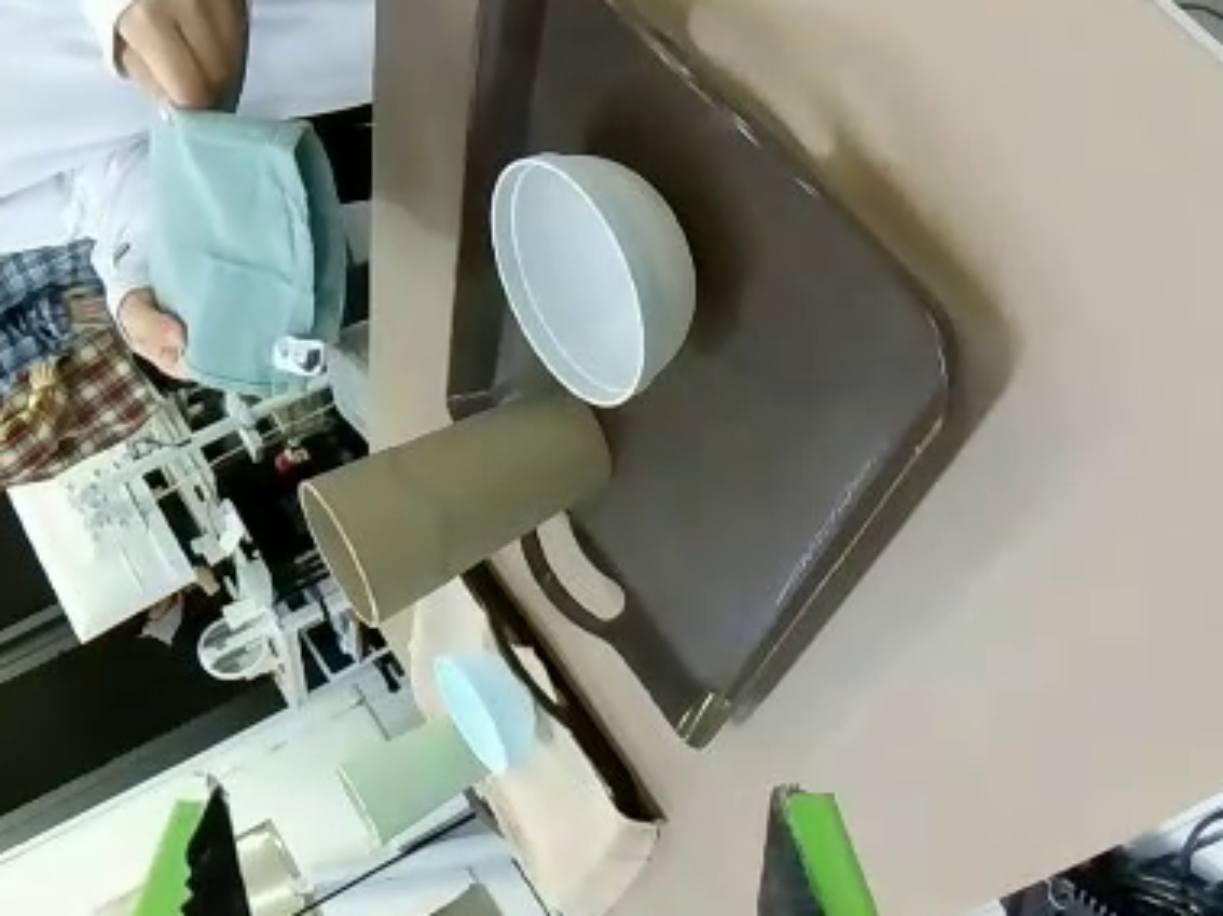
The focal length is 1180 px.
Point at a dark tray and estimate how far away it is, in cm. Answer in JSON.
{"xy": [826, 435], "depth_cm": 47.4}
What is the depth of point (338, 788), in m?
4.736
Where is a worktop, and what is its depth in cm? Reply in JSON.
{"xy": [1150, 325], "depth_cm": 31.0}
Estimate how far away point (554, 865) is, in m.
1.147
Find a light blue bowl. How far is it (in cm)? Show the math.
Location: (477, 707)
Edge pixels: (454, 655), (522, 758)
Size in pixels = √((522 − 454)² + (758 − 655)²) = 123 px
True size ≈ 10.1 cm
Distance from the camera = focal length × true size / size in pixels = 1180 × 10.1 / 123 = 96.9 cm
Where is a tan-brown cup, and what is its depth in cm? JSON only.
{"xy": [444, 513], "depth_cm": 60.5}
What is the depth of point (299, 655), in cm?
394.9
